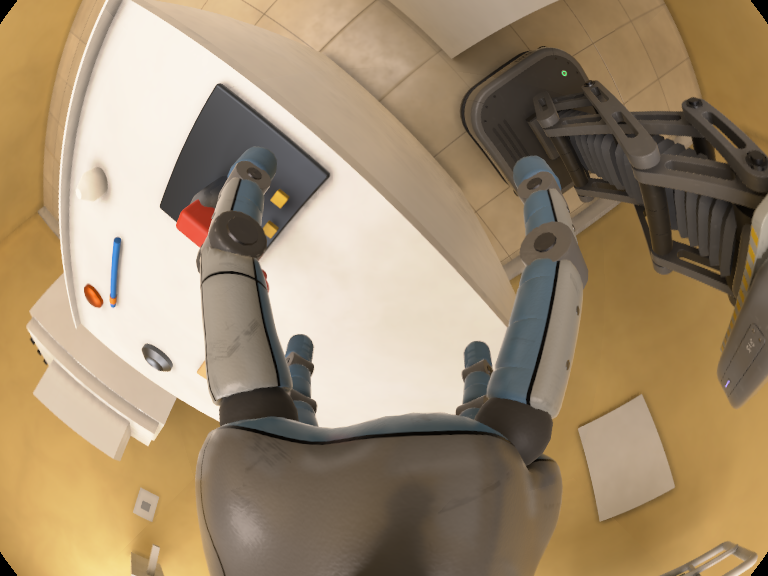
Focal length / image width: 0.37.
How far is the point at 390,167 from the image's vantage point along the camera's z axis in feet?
1.022

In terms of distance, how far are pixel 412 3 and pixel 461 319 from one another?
830mm

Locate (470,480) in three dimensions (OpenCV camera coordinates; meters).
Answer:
(0.010, 0.022, 0.026)

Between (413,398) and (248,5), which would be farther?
(248,5)

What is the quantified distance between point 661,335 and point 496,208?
0.825 m

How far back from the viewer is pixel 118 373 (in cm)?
64.7

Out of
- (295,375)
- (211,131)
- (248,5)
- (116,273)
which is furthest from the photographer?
(248,5)

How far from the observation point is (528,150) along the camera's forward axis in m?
0.724

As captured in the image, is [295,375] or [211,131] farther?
[211,131]

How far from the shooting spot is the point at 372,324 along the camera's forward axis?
1.052 feet

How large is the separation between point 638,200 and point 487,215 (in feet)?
2.531

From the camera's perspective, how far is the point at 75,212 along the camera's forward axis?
0.735ft

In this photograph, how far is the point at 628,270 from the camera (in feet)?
2.487

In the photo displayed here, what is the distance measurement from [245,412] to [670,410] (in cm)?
93.9

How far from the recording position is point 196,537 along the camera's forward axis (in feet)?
3.360

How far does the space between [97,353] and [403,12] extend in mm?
1574

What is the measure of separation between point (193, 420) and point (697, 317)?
2732mm

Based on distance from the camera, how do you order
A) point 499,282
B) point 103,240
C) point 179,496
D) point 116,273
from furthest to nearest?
point 179,496 → point 499,282 → point 116,273 → point 103,240

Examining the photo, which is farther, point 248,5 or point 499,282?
point 248,5

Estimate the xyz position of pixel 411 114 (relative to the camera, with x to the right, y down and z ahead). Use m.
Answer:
(0.101, -0.636, 0.892)

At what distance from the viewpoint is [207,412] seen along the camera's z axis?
57.5 cm

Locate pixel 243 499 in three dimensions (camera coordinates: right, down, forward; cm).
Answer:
(-1.9, 2.9, 2.7)

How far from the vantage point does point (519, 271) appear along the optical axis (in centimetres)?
119.6
